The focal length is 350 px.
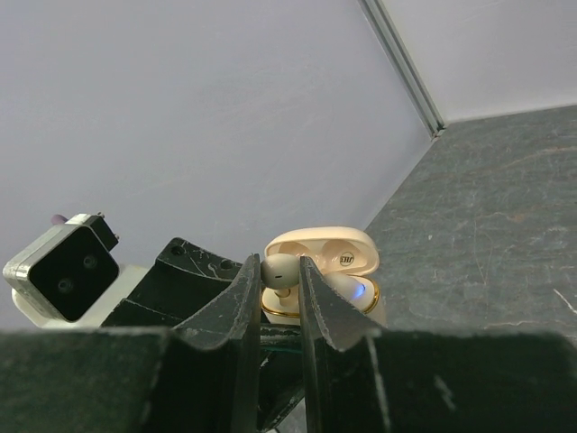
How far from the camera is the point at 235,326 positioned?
0.08m

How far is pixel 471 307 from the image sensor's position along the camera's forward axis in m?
0.44

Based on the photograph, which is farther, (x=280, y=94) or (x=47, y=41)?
(x=280, y=94)

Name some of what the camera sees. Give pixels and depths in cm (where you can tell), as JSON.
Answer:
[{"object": "case", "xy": [356, 301]}, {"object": "cream-white earbud", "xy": [282, 270], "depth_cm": 14.3}]

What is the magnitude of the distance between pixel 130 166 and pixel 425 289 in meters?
0.49

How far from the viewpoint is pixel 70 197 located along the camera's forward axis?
1.719 ft

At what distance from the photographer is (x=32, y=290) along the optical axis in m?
0.17

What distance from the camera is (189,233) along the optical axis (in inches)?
24.29

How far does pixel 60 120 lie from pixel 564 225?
70.4cm

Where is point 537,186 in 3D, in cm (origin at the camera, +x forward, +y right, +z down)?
(51.6, 37.1, -4.6)

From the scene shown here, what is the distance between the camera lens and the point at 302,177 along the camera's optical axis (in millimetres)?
712

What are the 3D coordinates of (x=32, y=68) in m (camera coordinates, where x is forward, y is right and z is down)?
(0.485, -0.354, -0.207)

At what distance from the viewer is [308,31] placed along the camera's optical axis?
0.68m

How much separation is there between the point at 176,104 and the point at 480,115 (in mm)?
631

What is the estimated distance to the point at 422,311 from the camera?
0.48 m

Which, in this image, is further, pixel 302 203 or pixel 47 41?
pixel 302 203

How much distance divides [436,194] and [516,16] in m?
0.32

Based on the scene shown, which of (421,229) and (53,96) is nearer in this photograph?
(53,96)
